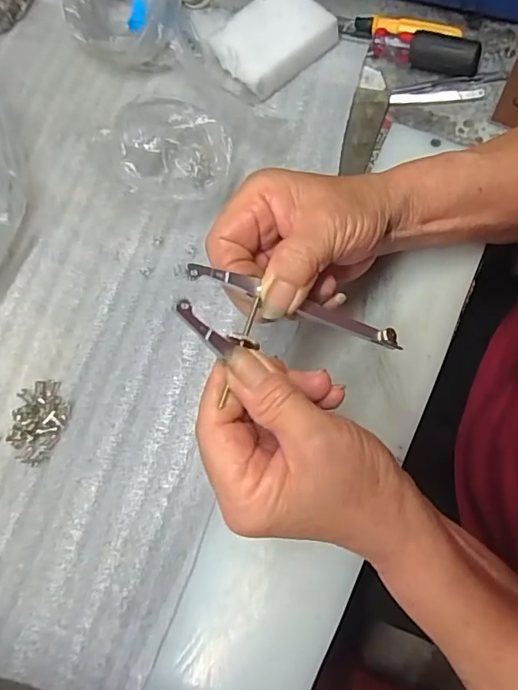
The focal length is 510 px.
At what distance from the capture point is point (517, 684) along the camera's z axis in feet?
0.632

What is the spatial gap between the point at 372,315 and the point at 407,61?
20.9 centimetres

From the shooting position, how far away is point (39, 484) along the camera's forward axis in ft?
1.105

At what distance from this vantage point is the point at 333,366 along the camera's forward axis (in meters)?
0.307

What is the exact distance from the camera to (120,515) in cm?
32.1

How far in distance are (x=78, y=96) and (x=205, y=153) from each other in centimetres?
12.4

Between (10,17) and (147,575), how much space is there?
442 mm

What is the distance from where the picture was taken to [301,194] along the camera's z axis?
23.7cm

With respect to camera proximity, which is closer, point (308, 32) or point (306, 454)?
point (306, 454)

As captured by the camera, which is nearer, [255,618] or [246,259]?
[246,259]

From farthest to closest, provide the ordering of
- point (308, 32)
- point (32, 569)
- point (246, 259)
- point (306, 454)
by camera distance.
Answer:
point (308, 32), point (32, 569), point (246, 259), point (306, 454)

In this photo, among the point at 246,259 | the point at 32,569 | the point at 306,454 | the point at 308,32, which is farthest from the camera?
the point at 308,32

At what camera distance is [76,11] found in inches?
15.98

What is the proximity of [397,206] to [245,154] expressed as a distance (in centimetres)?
15.4

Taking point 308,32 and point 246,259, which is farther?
point 308,32

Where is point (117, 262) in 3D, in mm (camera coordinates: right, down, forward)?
(-91, -57, 370)

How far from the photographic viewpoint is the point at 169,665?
0.284 m

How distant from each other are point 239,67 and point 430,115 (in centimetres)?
14.2

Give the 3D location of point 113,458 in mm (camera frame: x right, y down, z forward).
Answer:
(-82, 69, 330)

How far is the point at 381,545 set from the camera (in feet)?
0.649

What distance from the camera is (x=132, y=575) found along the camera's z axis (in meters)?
0.309

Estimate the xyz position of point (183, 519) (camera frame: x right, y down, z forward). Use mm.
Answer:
(-39, 102, 311)

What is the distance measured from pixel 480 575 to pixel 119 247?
302 millimetres
